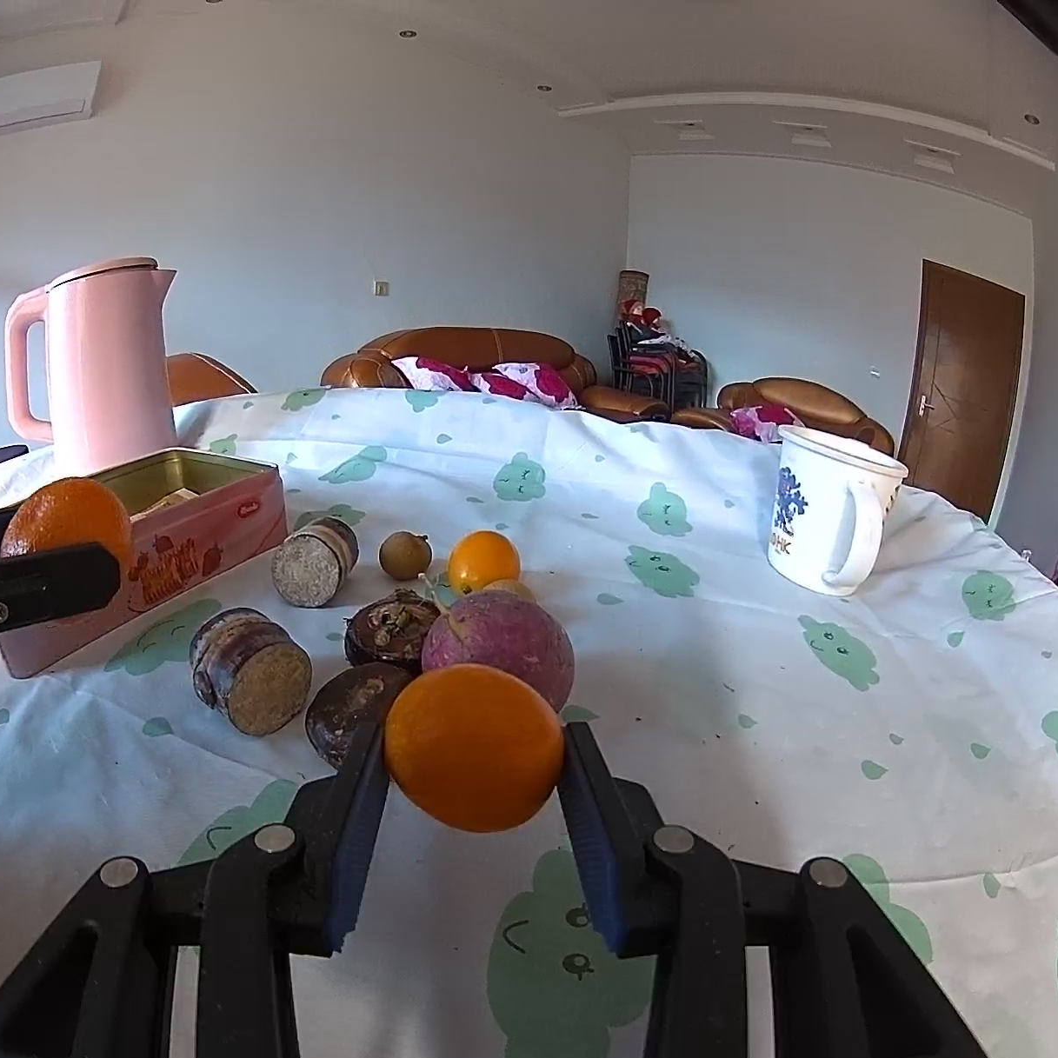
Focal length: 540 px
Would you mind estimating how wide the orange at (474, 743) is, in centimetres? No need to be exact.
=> 4
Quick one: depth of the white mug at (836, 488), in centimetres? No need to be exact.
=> 26
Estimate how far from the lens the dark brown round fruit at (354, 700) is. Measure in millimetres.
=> 165
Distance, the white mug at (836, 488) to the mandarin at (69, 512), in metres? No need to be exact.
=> 0.37
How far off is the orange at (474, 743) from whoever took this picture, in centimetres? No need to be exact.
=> 10
